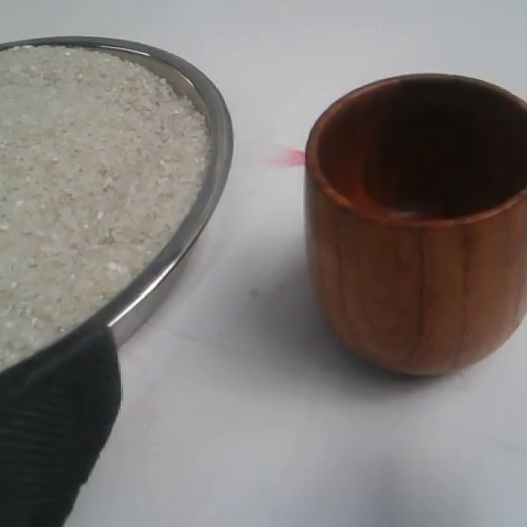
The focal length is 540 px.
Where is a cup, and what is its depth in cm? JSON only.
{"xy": [428, 225], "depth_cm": 12.5}
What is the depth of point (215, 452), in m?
0.173
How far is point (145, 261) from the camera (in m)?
0.191
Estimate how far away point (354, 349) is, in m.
0.170
